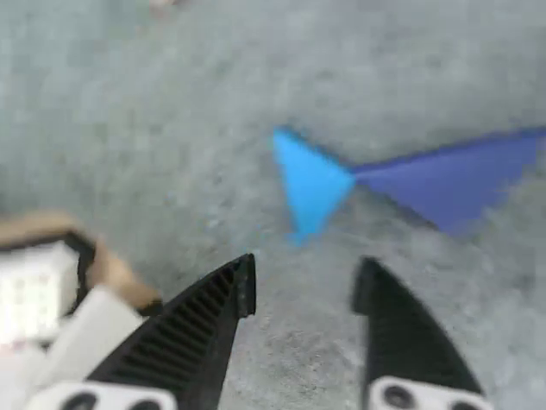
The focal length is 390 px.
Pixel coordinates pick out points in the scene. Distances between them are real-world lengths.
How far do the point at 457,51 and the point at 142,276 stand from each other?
0.498ft

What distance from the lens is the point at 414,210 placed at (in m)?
0.147

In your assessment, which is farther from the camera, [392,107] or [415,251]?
[415,251]

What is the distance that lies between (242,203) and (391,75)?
7.2 centimetres

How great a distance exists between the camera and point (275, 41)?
0.130 m

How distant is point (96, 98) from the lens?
14.0 cm

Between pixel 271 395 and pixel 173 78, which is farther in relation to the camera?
pixel 271 395

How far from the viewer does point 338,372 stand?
0.657 ft

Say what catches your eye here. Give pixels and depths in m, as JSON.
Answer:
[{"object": "dark blue triangle", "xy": [455, 175], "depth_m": 0.140}]

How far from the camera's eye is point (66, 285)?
0.158 m

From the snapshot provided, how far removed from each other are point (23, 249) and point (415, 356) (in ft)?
0.500

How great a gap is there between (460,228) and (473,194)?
0.014 meters

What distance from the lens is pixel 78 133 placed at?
14.6cm

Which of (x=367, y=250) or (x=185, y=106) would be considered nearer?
(x=185, y=106)

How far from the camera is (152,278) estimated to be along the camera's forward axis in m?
0.175

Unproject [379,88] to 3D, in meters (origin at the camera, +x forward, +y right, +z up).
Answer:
(0.136, 0.037, 0.040)

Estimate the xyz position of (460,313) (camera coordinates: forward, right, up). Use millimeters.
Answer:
(181, 86, -50)

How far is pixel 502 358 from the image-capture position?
0.633ft
